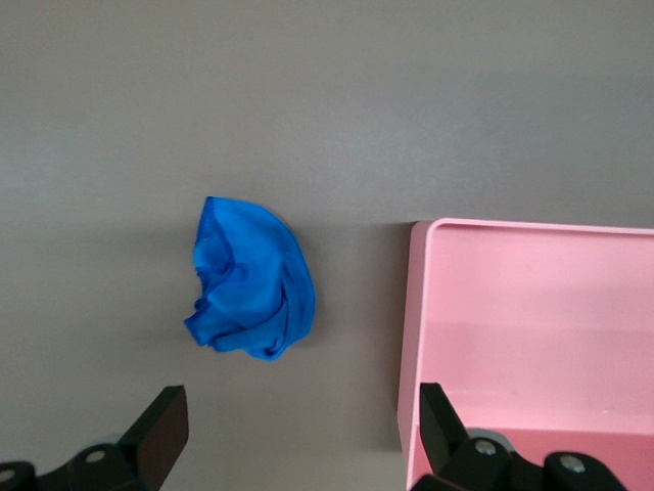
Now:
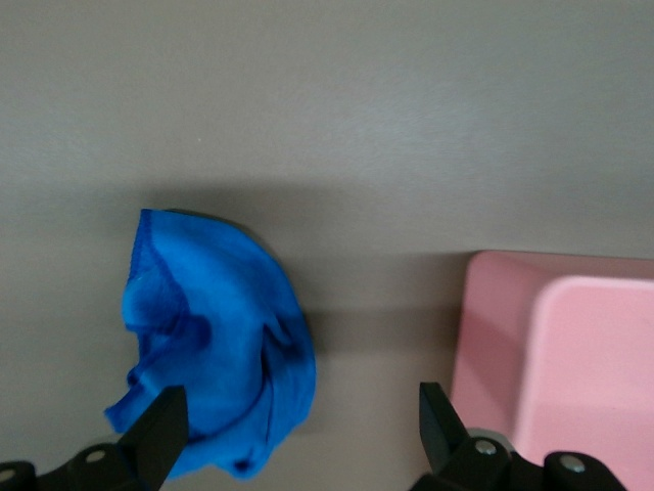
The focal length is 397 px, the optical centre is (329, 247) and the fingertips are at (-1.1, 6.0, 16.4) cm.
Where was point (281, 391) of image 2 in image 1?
[293, 306]
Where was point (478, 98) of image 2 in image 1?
[411, 126]
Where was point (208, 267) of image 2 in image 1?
[248, 231]
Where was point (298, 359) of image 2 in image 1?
[304, 289]
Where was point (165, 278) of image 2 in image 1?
[220, 239]
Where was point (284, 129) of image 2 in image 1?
[293, 147]
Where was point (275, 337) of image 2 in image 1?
[289, 274]
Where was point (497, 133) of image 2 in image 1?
[425, 147]
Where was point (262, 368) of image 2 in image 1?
[281, 291]
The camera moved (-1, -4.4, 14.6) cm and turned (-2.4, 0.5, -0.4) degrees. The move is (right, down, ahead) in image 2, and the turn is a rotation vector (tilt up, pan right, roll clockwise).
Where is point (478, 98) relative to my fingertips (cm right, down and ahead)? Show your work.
Same point in image 1: (411, 126)
Lens distortion: small
With the camera's turn undone = (411, 126) rotated by (2.4, -0.5, 0.4) degrees = (409, 108)
Shift in x = 409 - 478 = -69 px
Pixels from centre = 409 - 329 = 80 px
Depth = (focal length · move right - pixels from centre · move ahead) / shift = (397 · (-1) - 80 · 14.6) / (-69) = (-397 - 1168) / (-69) = -1565 / (-69) = 22.7 cm
Right of the camera = (x - centre x) · depth / focal length = (478 - 329) · 22.7 / 397 = 8.5 cm
Down from the camera = (y - centre y) · depth / focal length = (98 - 247) · 22.7 / 397 = -8.5 cm
From the fingertips = (right, down, depth) - fingertips = (8.5, -8.5, 22.7) - (-1.1, 6.0, 16.4) = (9.6, -14.5, 6.3) cm
Is that point where the fingertips would close? no
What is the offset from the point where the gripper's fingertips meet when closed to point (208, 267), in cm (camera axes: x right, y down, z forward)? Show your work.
Same point in image 1: (248, 231)
Lens distortion: small
With the camera's turn undone = (248, 231) rotated by (2.4, -0.5, 0.4) degrees = (244, 214)
Shift in y = 214 - 267 = -53 px
Pixels from centre = 214 - 247 = -33 px
Depth = (focal length · move down - pixels from centre · move ahead) / shift = (397 · (-4.4) - (-33) · 14.6) / (-53) = (-1746.8 - (-481.8)) / (-53) = -1265 / (-53) = 23.9 cm
Right of the camera = (x - centre x) · depth / focal length = (208 - 329) · 23.9 / 397 = -7.3 cm
Down from the camera = (y - centre y) · depth / focal length = (267 - 247) · 23.9 / 397 = 1.2 cm
From the fingertips = (right, down, depth) - fingertips = (-7.3, 1.2, 23.9) - (-1.1, 6.0, 16.4) = (-6.2, -4.8, 7.5) cm
Is that point where the fingertips would close? no
